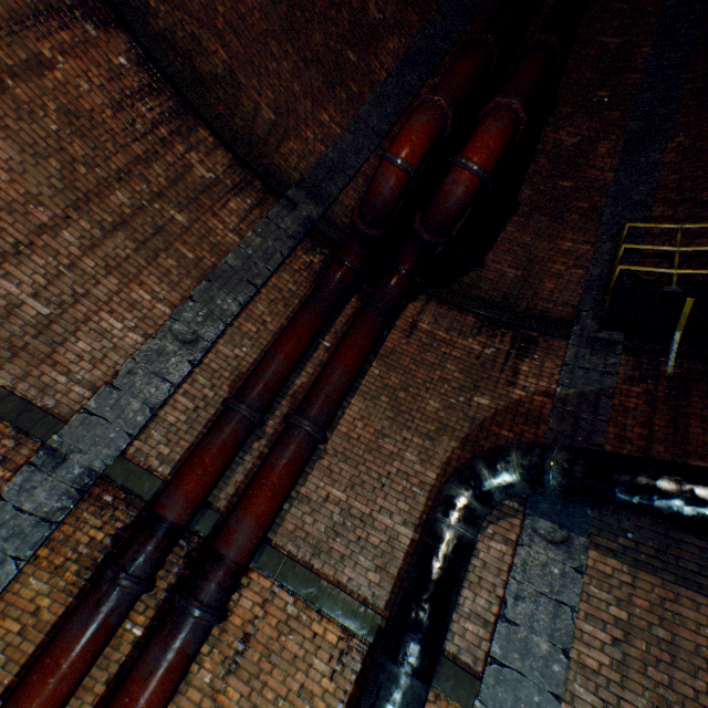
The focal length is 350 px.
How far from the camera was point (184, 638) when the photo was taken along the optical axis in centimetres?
346

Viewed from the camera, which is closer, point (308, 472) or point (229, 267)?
point (308, 472)

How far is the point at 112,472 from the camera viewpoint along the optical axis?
4.29 m

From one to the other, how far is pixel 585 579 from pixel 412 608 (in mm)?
2018

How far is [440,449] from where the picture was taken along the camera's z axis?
201 inches

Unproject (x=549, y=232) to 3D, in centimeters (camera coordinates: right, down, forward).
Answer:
(378, -235, 686)

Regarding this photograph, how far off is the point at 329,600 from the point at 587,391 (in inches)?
173

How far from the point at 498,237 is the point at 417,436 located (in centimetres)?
441

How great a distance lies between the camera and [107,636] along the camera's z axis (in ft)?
11.6

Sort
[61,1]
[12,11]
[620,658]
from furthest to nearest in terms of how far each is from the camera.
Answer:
[61,1]
[12,11]
[620,658]

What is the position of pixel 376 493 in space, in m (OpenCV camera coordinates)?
(0.31, 1.92, 4.85)

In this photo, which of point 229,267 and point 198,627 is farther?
point 229,267

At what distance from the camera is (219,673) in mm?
3898

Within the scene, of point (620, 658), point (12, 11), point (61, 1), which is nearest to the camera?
point (620, 658)

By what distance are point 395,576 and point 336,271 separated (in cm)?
429

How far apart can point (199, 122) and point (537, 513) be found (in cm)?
761

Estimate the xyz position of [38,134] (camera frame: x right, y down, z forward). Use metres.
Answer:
(-4.00, -2.78, 4.49)

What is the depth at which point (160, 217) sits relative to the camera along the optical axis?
5316 millimetres

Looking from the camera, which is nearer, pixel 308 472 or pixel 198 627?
pixel 198 627

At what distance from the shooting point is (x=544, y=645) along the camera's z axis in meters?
3.59

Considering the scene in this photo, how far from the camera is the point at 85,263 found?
4715mm

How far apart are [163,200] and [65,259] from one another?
5.19ft

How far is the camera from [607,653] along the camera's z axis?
3561 millimetres
